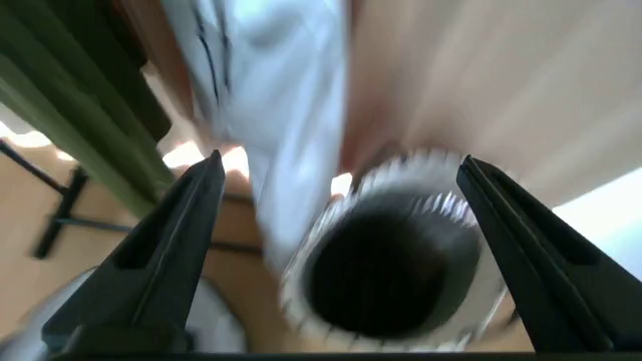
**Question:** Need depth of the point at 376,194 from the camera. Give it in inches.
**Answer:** 29.0

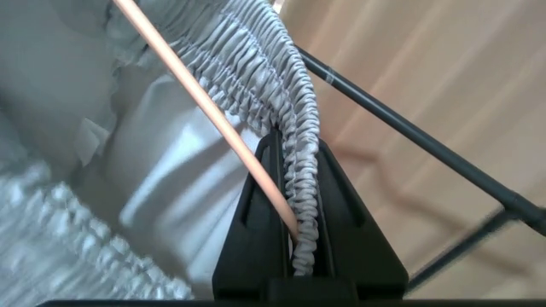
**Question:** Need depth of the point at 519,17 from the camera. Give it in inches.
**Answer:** 18.9

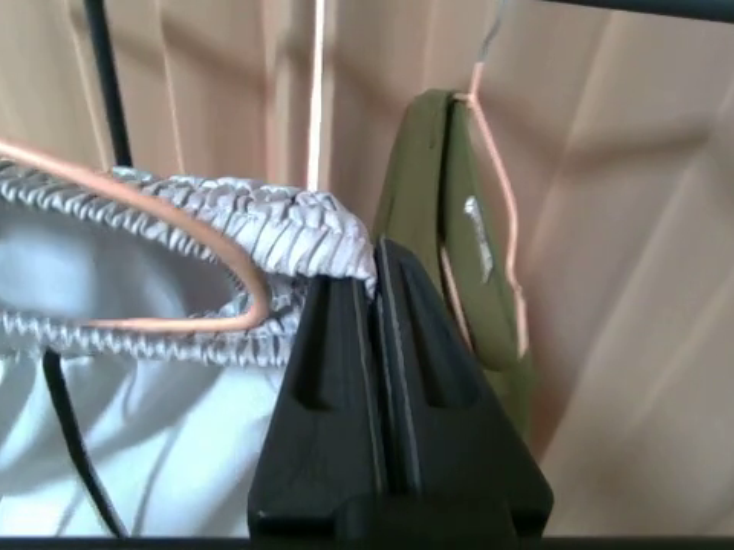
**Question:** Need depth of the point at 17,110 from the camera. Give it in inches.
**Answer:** 28.7

